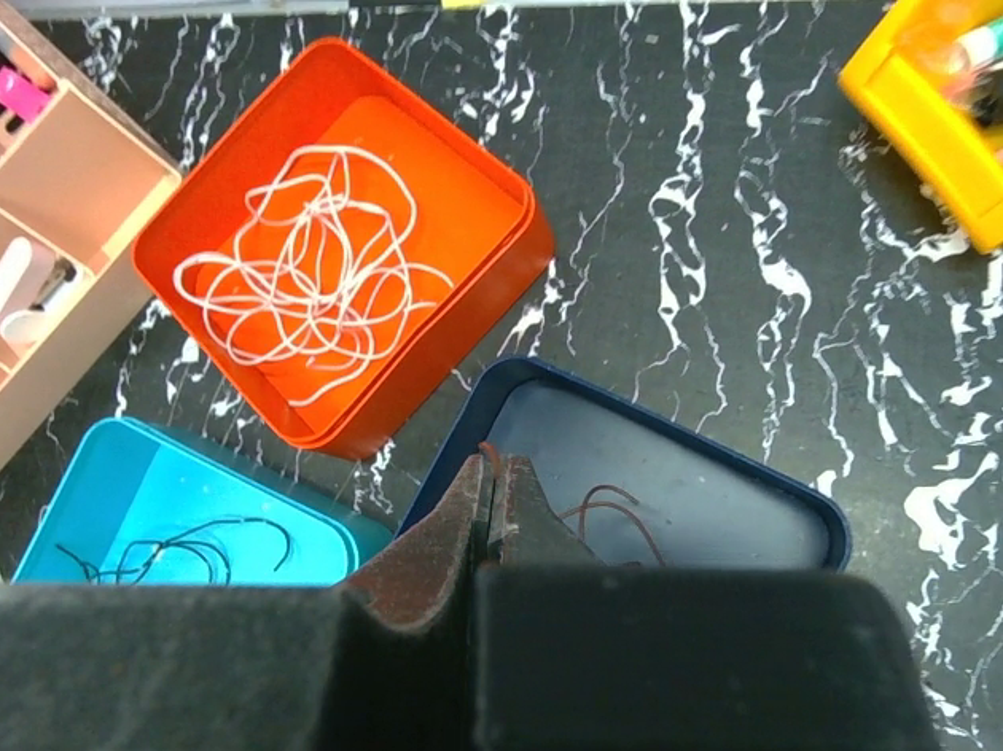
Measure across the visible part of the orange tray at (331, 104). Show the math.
True size ≈ 19.6 cm
Opposite edges: (218, 141), (459, 359)
Size in pixels = √((459 − 218)² + (359 − 141)²) = 325 px
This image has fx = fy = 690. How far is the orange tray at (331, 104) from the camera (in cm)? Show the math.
Distance from the camera = focal length × true size / size in pixels = 690 × 19.6 / 325 = 41.6 cm
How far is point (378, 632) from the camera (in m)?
0.042
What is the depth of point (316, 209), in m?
0.426
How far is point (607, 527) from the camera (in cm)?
36.1
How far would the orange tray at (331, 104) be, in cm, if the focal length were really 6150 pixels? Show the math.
Distance from the camera = focal length × true size / size in pixels = 6150 × 19.6 / 325 = 370.9 cm
